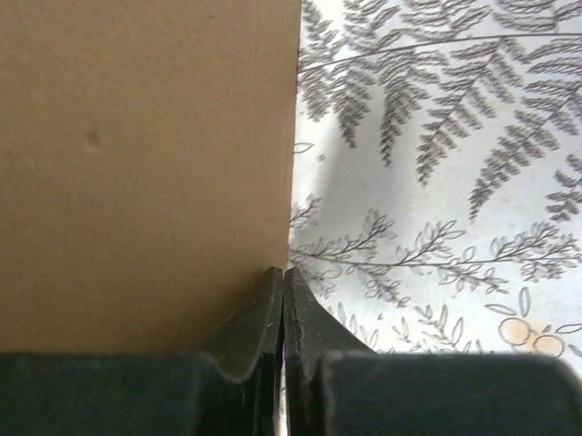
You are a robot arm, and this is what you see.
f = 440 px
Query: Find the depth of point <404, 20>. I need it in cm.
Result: Approx. 12.7 cm.
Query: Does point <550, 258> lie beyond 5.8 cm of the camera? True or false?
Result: True.
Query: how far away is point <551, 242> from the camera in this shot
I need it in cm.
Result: Approx. 12.8 cm.
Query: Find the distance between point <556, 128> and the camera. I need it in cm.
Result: Approx. 12.0 cm.
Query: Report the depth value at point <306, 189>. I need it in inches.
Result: Approx. 6.1 in.
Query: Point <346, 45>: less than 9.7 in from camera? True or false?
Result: True.
